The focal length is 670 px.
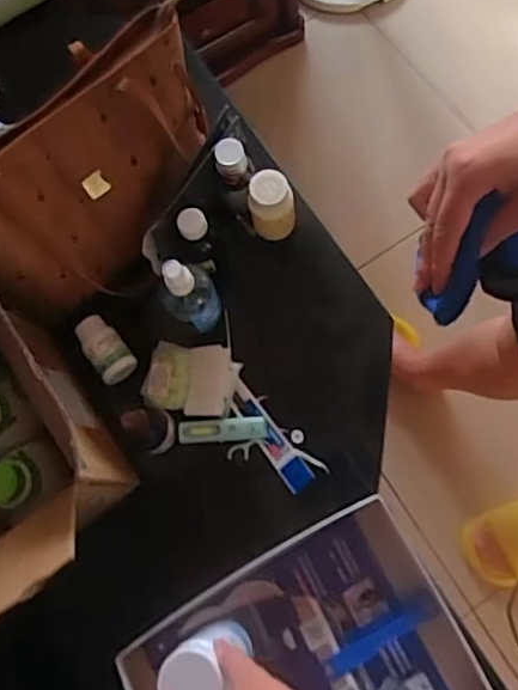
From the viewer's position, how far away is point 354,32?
4.864 feet

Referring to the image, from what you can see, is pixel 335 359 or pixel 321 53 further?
pixel 321 53

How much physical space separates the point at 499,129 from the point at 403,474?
2.781 feet

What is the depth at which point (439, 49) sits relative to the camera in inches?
62.67

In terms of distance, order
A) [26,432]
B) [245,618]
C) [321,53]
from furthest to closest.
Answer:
[321,53] → [245,618] → [26,432]

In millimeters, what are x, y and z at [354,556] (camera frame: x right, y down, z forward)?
(94, 198, 711)

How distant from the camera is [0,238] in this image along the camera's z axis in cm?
64.1

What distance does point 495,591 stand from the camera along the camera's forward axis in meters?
1.184

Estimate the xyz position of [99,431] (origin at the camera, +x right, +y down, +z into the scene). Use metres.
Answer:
(-0.164, 0.083, 0.730)

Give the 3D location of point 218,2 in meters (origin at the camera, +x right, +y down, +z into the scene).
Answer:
(-0.081, -0.670, 1.211)

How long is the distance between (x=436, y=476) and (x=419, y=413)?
105 millimetres

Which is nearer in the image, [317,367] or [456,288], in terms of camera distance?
[456,288]

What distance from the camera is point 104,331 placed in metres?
0.752

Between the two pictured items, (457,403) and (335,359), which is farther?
(457,403)

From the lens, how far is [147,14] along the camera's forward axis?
63.0 centimetres

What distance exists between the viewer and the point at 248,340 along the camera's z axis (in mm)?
772

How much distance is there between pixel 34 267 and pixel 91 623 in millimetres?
354

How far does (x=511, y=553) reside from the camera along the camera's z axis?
1159mm

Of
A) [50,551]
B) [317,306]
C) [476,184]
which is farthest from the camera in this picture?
[317,306]

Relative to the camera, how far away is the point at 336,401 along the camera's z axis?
761mm

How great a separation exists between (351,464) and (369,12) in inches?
45.46

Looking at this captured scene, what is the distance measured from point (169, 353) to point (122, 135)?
0.790ft

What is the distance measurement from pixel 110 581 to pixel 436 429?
62.1 cm
